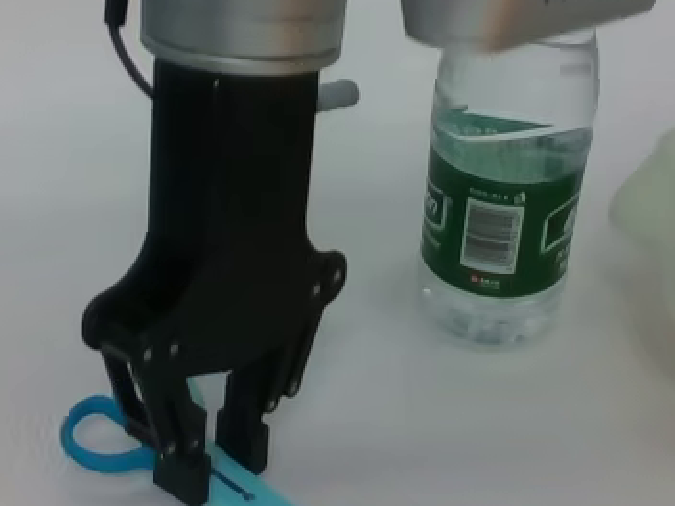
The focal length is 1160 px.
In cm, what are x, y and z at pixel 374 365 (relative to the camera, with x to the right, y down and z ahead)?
(1.5, 4.4, 45.8)

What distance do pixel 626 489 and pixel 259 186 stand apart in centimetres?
18.2

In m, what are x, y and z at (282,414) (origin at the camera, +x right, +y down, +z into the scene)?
(-0.020, 0.060, 0.434)

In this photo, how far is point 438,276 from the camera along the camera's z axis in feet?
1.503

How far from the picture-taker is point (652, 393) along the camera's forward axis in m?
0.452

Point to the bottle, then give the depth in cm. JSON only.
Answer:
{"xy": [509, 213], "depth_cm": 42.5}

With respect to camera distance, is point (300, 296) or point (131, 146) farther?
point (131, 146)

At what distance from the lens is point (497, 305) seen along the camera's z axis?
452mm

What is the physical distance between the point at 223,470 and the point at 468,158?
0.459 ft

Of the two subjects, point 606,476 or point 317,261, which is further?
point 606,476

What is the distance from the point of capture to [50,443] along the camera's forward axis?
0.418 meters

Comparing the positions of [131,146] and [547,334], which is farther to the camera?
[131,146]

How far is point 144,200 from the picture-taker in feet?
1.791

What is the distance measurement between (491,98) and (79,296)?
194mm

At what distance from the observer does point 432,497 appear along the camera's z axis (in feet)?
1.331

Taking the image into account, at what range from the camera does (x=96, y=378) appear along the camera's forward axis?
44.6cm

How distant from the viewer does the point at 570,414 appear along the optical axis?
44.0cm

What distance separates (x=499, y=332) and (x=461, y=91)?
10.4 centimetres
